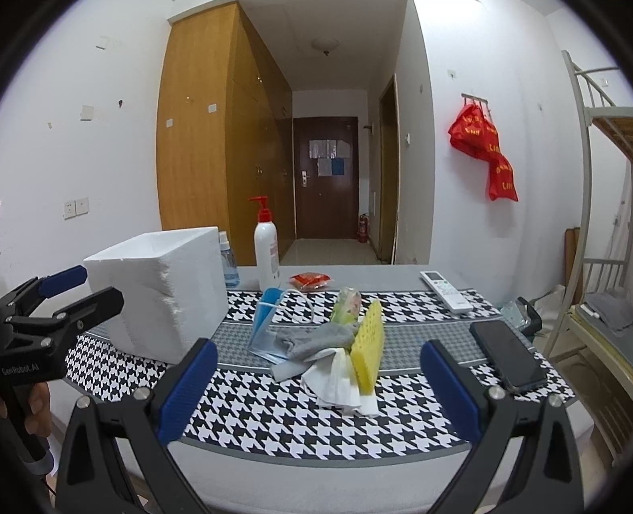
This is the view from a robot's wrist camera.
camera range to the spot at pixel 429,179	132.7 cm
depth to the red snack packet at pixel 310,280	51.5 cm
less depth (the pump bottle at pixel 266,246 vs the yellow sponge at pixel 367,350)	the yellow sponge
distance from camera to the black phone at pixel 505,354	25.4 cm
depth order the white remote at pixel 445,294 vs the blue spray bottle at pixel 228,262 - farther	the blue spray bottle
the open white foam box at pixel 157,286 distance to camera	25.8 cm
